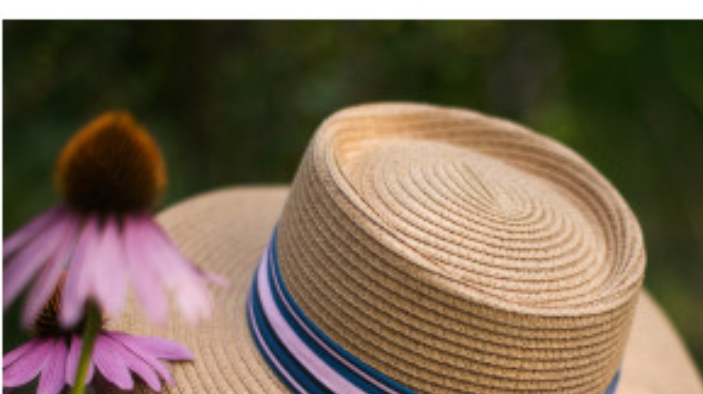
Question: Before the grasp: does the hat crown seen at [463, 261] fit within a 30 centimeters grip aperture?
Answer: Yes

